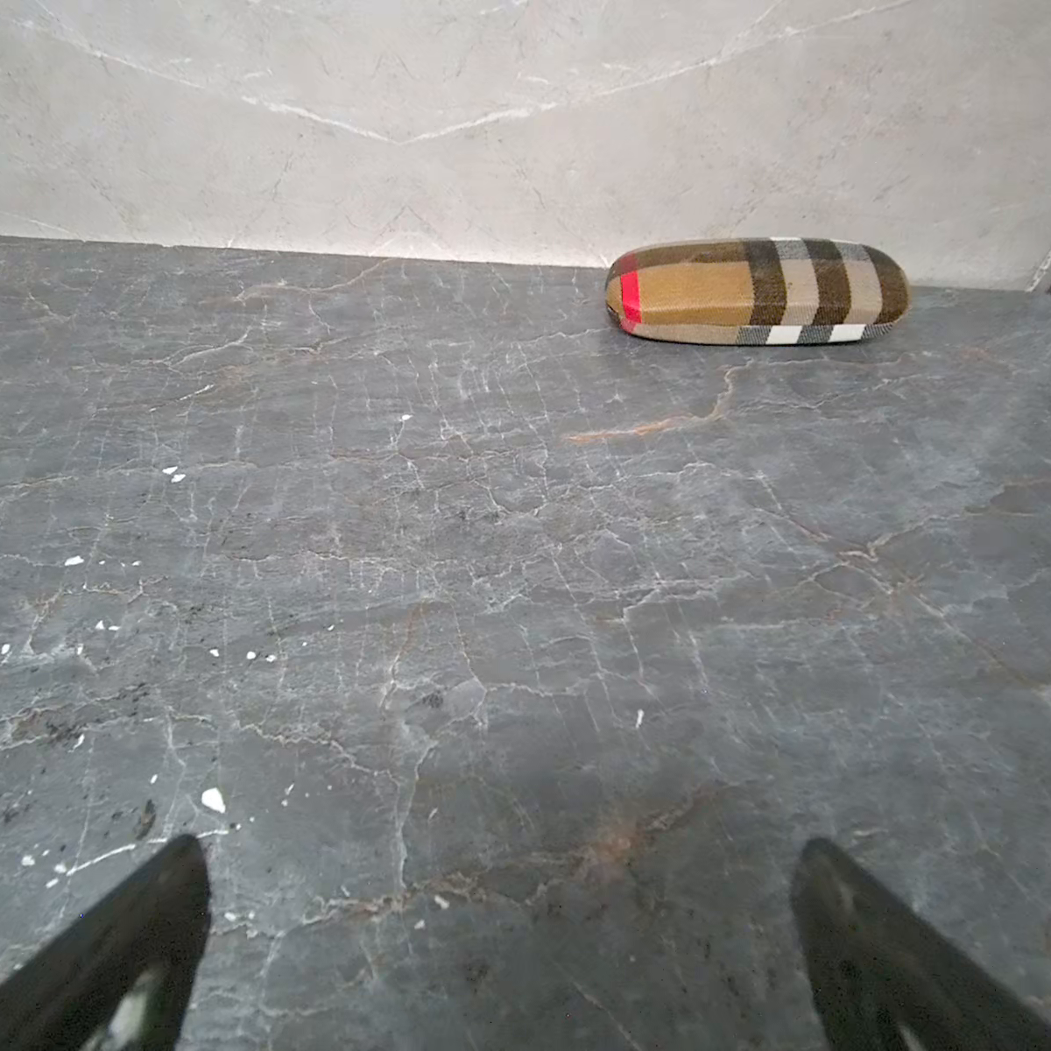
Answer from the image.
At full length, the plaid case measures close to 16.1 cm.
Side to side, the width of the plaid case is about 5.6 cm.
The camera is separated from the plaid case by 31.2 cm.
